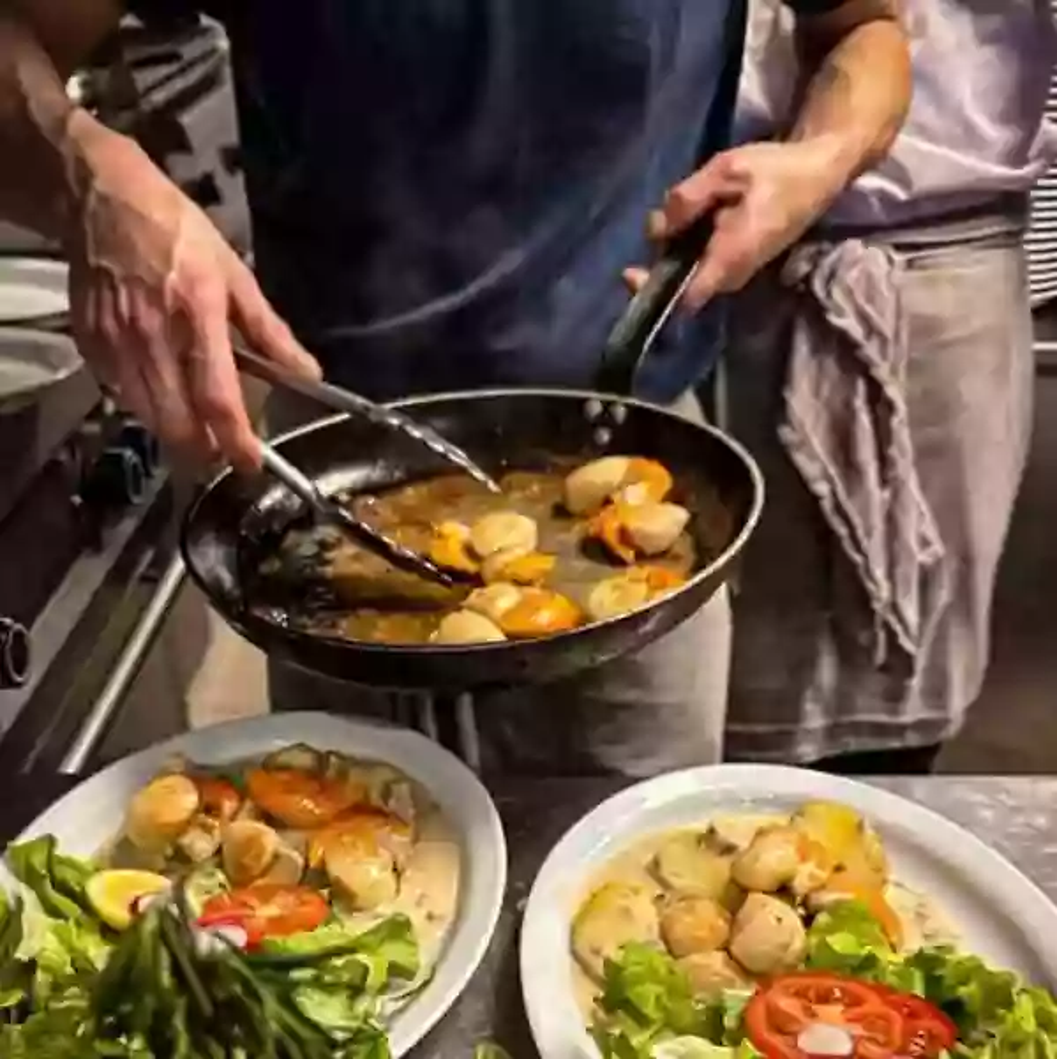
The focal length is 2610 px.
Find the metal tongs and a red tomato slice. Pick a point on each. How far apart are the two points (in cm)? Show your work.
Metal tongs: pixel (329, 503), depth ≈ 125.2 cm
Red tomato slice: pixel (267, 911), depth ≈ 114.1 cm
Difference across the image ≈ 18.0 cm
Depth difference = 125.2 - 114.1 = 11.1 cm
Total distance = √(difference across the image² + depth difference²) = √(18.0² + 11.1²) = 21.1 cm
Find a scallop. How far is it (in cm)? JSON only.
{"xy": [613, 925], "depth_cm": 114.7}
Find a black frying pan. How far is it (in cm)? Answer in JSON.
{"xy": [500, 449], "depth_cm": 139.2}
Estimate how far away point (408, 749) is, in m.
1.252
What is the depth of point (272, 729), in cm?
126.7
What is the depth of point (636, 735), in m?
1.508
